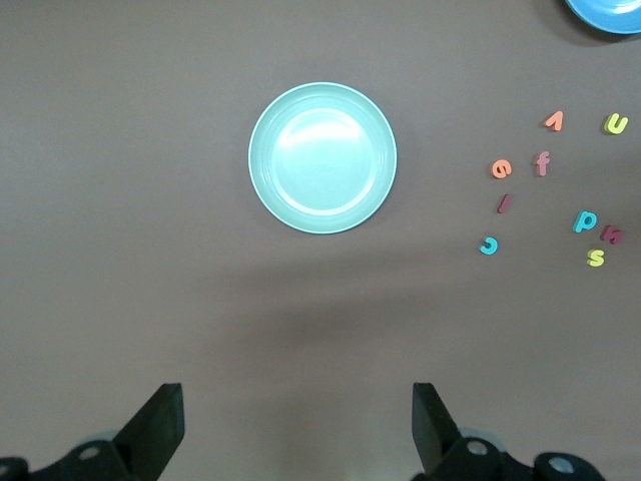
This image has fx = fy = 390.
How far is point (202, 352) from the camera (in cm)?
59.3
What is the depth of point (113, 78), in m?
0.521
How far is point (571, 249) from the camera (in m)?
0.562
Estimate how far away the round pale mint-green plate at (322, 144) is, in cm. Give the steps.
Real size ≈ 19.8 cm
Edges: (322, 82), (322, 233)
Size in the image = 233 - 82 = 151 px
Depth = focal length * real size / size in the image = 390 * 19.8 / 151 = 51.1 cm
